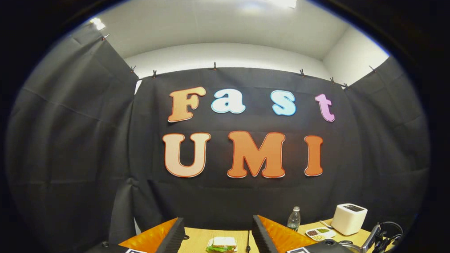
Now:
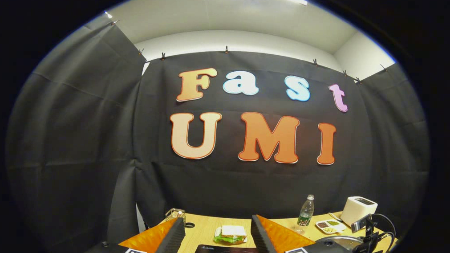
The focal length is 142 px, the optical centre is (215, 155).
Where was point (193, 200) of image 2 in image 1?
[187, 214]
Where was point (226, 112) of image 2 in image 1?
[215, 131]
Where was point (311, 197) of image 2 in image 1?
[296, 209]
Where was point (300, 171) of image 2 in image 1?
[287, 184]
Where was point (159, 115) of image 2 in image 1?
[152, 135]
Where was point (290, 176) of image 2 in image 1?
[278, 189]
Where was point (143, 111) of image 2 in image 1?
[138, 131]
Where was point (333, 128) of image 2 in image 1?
[320, 139]
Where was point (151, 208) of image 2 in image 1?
[148, 222]
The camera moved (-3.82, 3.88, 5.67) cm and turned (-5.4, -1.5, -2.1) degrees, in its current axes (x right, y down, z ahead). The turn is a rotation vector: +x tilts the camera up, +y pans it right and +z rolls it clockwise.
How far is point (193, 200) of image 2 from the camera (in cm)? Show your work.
Same point in image 1: (187, 214)
Lens distortion: too large to triangulate
Depth ≈ 83.0 cm
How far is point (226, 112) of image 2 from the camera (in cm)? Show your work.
Same point in image 1: (215, 131)
Lens distortion: too large to triangulate
Depth ≈ 79.0 cm
